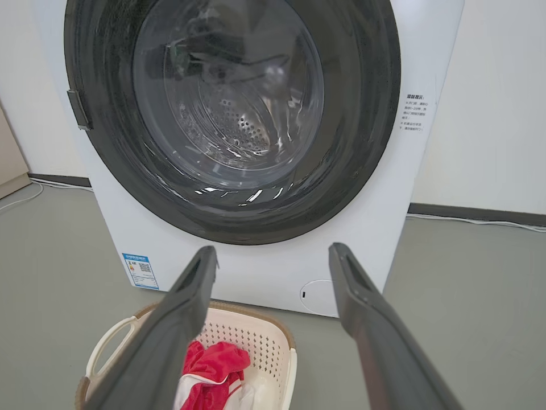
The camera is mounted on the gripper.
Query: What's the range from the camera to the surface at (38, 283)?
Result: 76.9cm.
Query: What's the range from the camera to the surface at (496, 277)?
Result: 74.6cm.
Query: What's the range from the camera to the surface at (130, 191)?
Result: 51.5cm.
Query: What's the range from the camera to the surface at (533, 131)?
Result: 80.0cm.
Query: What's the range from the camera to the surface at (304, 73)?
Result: 39.8cm.
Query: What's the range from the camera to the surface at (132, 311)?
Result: 67.8cm.
